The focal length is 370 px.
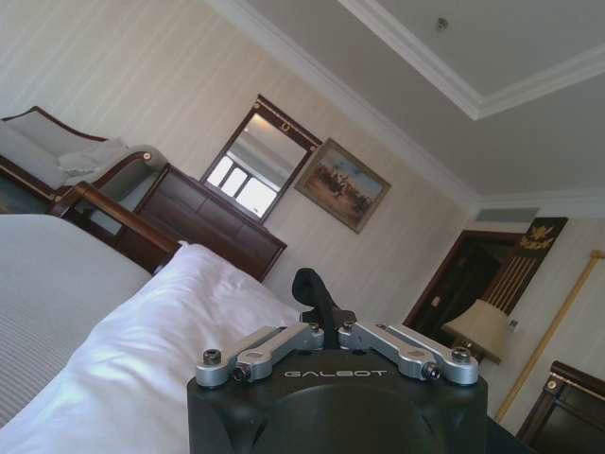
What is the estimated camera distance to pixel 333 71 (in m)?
3.522

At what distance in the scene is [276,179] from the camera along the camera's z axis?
139.63 inches

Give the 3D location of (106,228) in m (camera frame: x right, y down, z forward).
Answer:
(-1.746, -0.035, 3.262)

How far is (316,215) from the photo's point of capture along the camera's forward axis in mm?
3683

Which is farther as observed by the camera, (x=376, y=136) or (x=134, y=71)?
(x=376, y=136)

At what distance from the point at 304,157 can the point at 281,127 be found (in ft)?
1.180

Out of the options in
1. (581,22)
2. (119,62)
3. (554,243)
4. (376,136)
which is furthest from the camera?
(376,136)

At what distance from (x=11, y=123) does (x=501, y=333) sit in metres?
4.044

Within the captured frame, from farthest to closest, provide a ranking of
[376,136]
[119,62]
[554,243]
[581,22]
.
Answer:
[376,136], [119,62], [554,243], [581,22]

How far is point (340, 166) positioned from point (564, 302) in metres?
2.157

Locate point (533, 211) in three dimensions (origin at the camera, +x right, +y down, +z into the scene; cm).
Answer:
(200.4, -18.4, 324.4)

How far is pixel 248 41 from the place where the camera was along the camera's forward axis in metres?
3.468

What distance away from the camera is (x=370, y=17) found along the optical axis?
266.1 centimetres

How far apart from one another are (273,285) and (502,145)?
7.666ft

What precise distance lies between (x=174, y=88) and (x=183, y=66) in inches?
8.55

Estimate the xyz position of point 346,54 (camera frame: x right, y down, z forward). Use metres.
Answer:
(0.354, -1.510, 3.148)

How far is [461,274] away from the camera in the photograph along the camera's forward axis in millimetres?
3885

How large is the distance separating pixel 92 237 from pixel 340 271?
8.821ft

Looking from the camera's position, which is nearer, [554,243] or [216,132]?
[554,243]

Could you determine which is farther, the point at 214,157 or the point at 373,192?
the point at 373,192

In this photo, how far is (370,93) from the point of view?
3.487 meters

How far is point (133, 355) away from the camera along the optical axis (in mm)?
409

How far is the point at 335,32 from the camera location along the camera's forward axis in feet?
9.779
